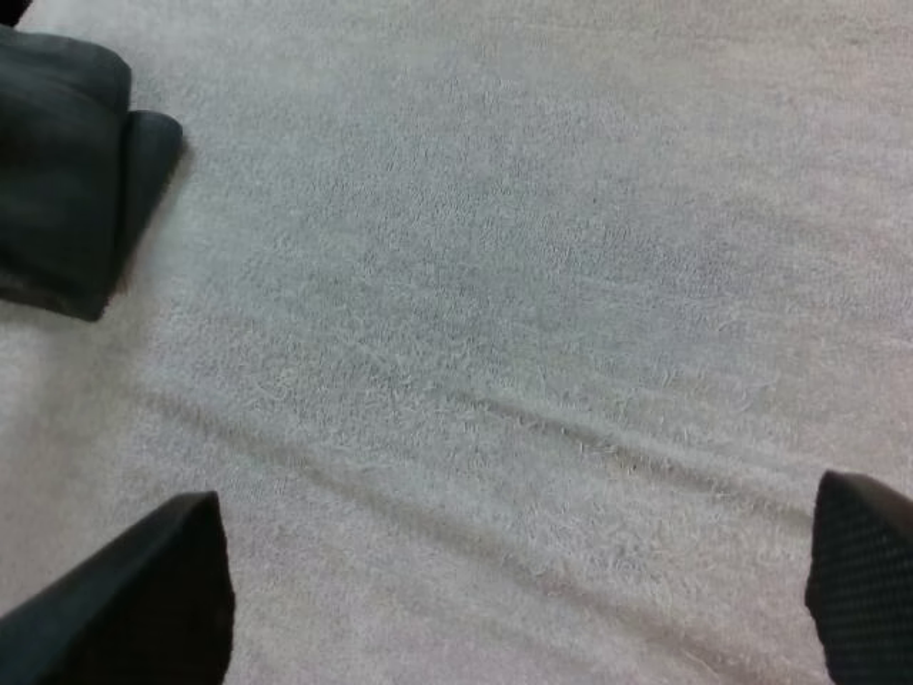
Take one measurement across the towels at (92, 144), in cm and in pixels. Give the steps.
True span ≈ 18.6 cm
Edges: (92, 43), (92, 320)
Apparent span = 320 − 43 = 277 px
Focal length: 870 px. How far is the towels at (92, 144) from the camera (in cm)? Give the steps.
Distance from the camera = focal length × true span / apparent span = 870 × 18.6 / 277 = 58.4 cm
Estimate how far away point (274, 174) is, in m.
0.554
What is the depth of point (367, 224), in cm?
51.5
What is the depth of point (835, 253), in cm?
42.1
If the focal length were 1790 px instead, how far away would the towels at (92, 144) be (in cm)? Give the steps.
Distance from the camera = focal length × true span / apparent span = 1790 × 18.6 / 277 = 120.2 cm
